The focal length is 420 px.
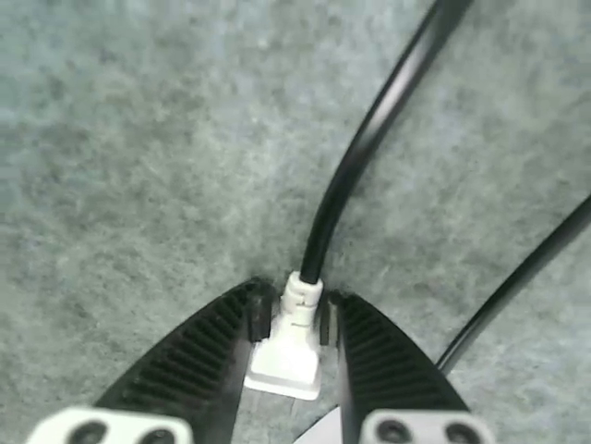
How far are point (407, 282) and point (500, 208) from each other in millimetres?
31

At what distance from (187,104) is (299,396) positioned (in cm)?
8.7

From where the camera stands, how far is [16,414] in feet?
0.517

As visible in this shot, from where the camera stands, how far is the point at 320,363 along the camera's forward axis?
129mm

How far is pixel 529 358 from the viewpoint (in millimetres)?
133

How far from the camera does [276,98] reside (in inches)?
3.49

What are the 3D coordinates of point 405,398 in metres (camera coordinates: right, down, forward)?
(0.020, 0.034, 0.082)

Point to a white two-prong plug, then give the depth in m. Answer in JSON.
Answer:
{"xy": [288, 355], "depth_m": 0.122}

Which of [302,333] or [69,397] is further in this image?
[69,397]

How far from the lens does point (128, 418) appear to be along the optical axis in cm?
7.3

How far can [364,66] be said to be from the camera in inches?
3.32

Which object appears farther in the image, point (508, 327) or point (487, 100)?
point (508, 327)

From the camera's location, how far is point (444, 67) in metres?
0.084

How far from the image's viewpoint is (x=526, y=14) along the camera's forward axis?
0.257 feet

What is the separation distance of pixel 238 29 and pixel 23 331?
0.382ft

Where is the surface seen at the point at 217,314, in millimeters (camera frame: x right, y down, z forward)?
(-22, 23, 105)

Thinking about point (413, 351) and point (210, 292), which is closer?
point (413, 351)

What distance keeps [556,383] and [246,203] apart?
12.0cm
